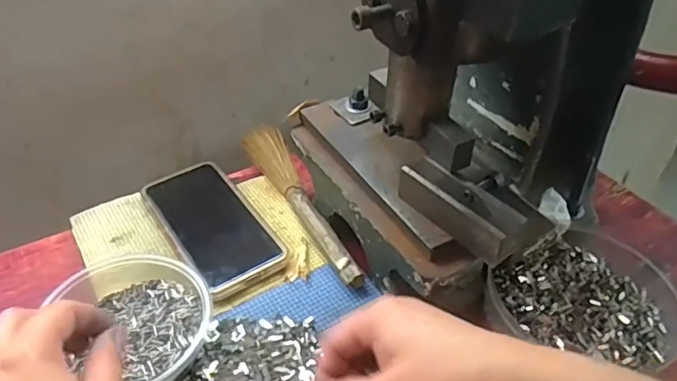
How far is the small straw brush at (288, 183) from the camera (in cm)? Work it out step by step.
Opposite edges: (255, 128), (348, 285)
Real size across the view: about 16.9 cm
Size in the image = sqrt((348 - 255)^2 + (285 - 128)^2) = 182 px
Focal length: about 550 px
Distance = focal length * real size / size in the image = 550 * 16.9 / 182 = 51.1 cm
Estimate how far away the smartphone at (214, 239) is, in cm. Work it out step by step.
Opposite edges: (171, 174), (255, 283)
Real size across the view: about 12.1 cm
Size in the image = sqrt((255 - 171)^2 + (283 - 174)^2) = 138 px
Distance = focal length * real size / size in the image = 550 * 12.1 / 138 = 48.2 cm
